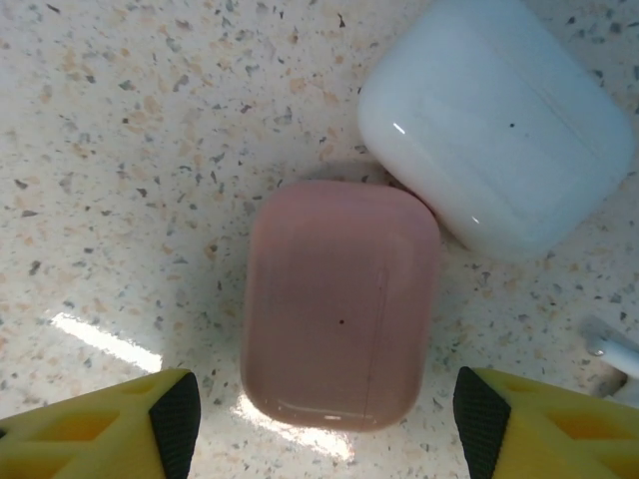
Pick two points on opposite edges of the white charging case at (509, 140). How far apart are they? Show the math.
True size ≈ 5.7 cm
Opposite edges: (404, 35), (585, 216)
Apparent size = √((585 - 404)² + (216 - 35)²) = 256 px
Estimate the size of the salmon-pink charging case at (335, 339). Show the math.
True size ≈ 5.6 cm
Opposite edges: (327, 426), (351, 183)
Apparent size = √((351 - 327)² + (426 - 183)²) = 244 px
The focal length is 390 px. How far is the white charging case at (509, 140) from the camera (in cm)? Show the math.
Depth = focal length · true size / apparent size = 390 · 5.7 / 256 = 8.7 cm
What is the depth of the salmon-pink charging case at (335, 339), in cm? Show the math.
Depth = focal length · true size / apparent size = 390 · 5.6 / 244 = 9.0 cm
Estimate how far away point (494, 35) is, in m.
0.08
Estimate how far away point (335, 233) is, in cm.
8.4
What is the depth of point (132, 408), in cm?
6.9
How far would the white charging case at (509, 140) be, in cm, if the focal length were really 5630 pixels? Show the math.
Depth = focal length · true size / apparent size = 5630 · 5.7 / 256 = 125.4 cm
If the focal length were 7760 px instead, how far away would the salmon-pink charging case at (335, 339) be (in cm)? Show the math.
Depth = focal length · true size / apparent size = 7760 · 5.6 / 244 = 178.1 cm
